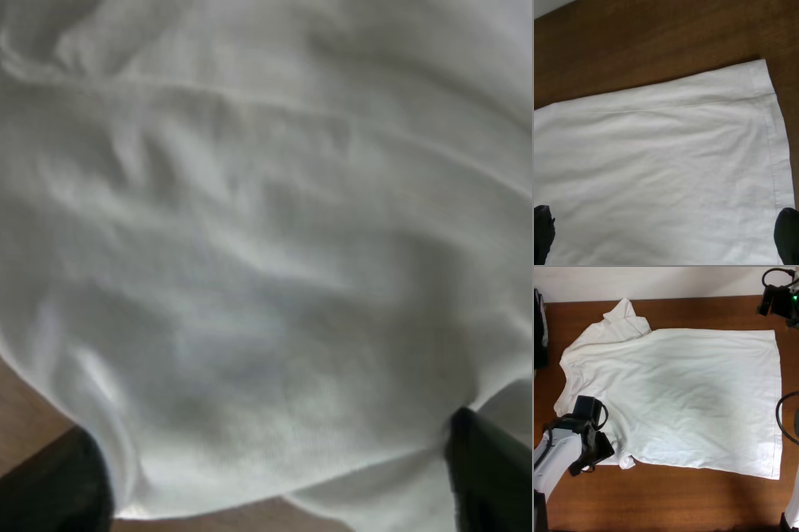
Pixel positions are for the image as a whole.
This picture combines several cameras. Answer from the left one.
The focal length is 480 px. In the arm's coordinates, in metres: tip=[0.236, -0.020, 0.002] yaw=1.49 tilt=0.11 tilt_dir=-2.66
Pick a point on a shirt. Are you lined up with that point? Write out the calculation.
Shirt: at (301, 296)
Where the gripper would land: (285, 412)
Gap right in the image ~ 0.003 m
Gap up in the image ~ 0.025 m
Image right, in the arm's axes = (cos(yaw), sin(yaw)) = (cos(1.49), sin(1.49)) = (0.081, 0.997)
Image up, in the arm's axes = (-sin(yaw), cos(yaw)) = (-0.997, 0.081)
Move = gap right * image right + gap up * image up = 0.003 * (0.081, 0.997) + 0.025 * (-0.997, 0.081) = (-0.025, 0.005) m
New position = tip + move = (0.236, -0.020) + (-0.025, 0.005) = (0.211, -0.015) m
Distance to move = sqrt((-0.025)**2 + 0.005**2) = 0.025 m
Lined up (within 0.02 m)? 0.025 >= 0.02, so no
